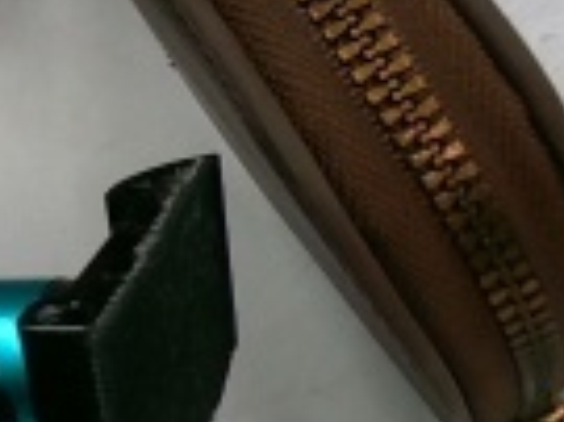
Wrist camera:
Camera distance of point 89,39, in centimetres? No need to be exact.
25 cm

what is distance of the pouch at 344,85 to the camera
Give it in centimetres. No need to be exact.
11 cm

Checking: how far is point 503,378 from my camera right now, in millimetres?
115 mm

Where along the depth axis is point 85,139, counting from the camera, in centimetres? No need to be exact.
22 cm

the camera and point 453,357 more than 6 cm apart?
yes

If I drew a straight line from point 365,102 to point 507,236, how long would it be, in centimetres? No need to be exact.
2 cm

